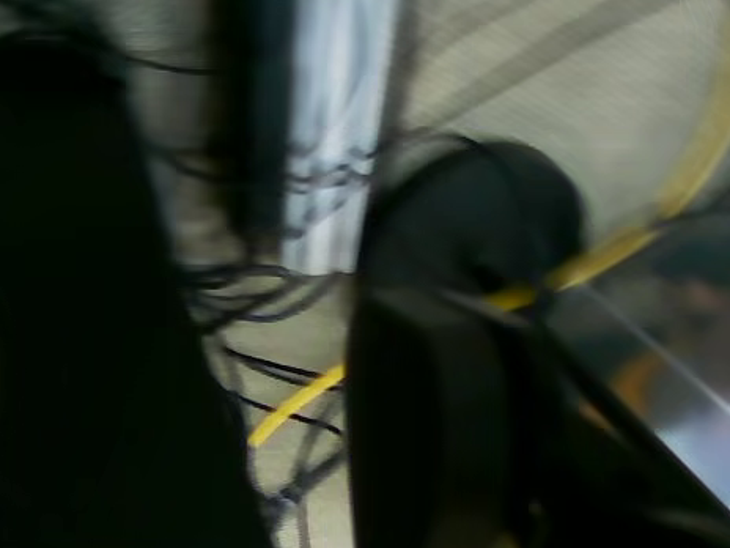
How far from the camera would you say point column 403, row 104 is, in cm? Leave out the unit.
43.3
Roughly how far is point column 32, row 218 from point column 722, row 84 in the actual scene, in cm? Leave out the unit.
35.6
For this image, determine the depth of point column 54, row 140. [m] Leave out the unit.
0.333
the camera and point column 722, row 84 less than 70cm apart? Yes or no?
Yes
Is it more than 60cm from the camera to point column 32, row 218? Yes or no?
No
